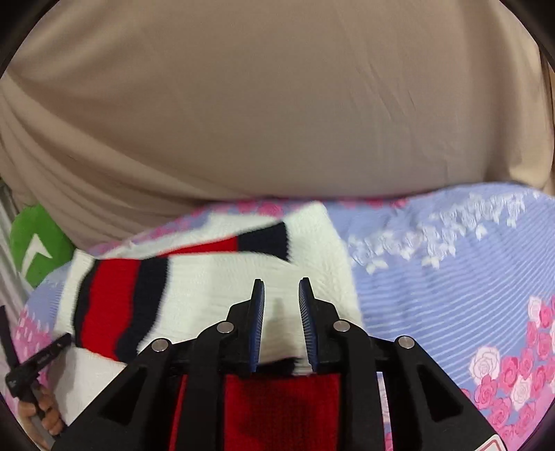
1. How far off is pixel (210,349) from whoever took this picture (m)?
0.069 metres
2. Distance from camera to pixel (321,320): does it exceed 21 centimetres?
no
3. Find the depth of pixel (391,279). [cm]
18.7 centimetres
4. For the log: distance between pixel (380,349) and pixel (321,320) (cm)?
3.1 centimetres
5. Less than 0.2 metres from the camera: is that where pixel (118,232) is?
no
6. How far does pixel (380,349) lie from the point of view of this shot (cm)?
7.1 centimetres
